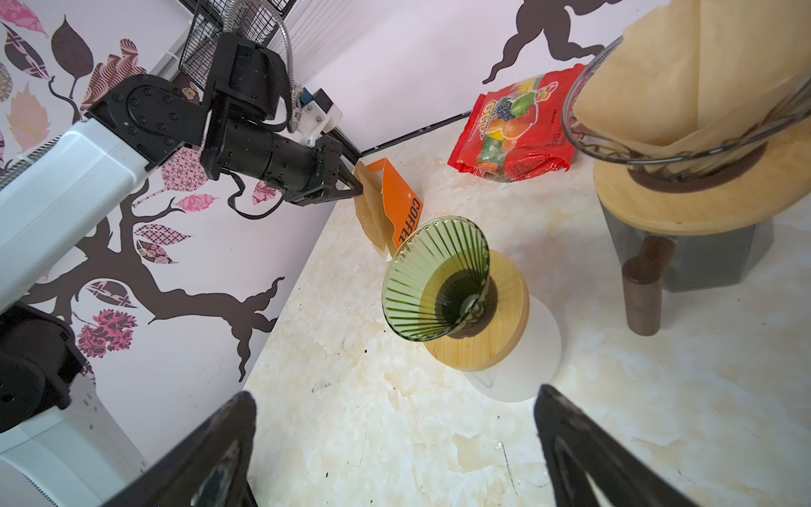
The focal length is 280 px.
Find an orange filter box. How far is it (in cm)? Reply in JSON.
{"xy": [390, 205], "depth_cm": 44.9}
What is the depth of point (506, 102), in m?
0.417
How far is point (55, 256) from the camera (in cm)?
24.5
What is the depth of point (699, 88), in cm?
16.6
